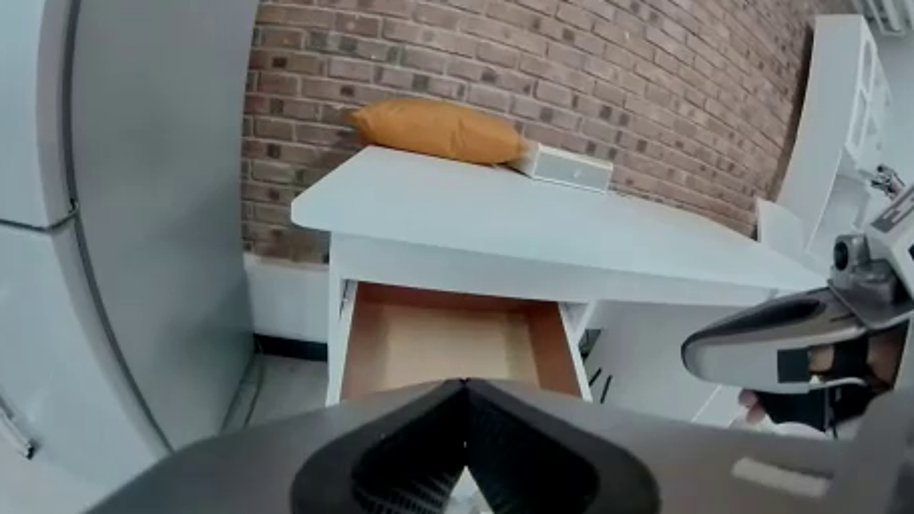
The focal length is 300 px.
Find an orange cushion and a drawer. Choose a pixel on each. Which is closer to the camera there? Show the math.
Orange cushion: at (420, 127), depth ≈ 61.2 cm
Drawer: at (406, 336), depth ≈ 42.4 cm
Comparison: 42.4 < 61.2
Answer: drawer
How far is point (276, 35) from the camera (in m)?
0.601
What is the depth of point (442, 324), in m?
0.455
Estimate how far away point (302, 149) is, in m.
0.727
